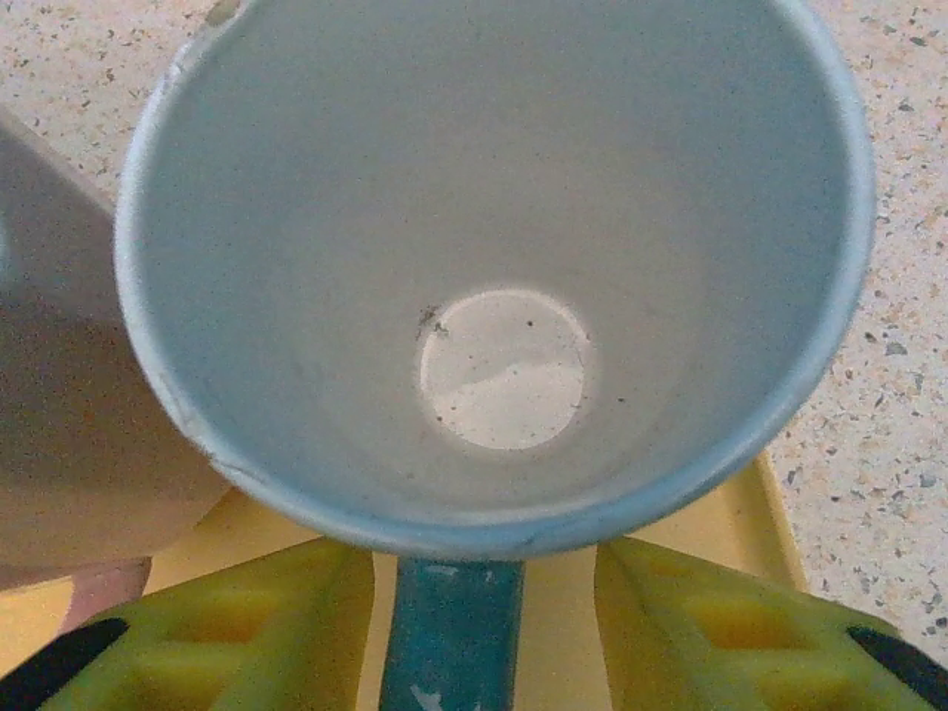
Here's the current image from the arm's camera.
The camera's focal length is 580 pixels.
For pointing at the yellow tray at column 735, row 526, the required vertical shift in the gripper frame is down.
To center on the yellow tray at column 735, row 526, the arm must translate right.
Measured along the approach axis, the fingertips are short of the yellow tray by 4.2 cm.
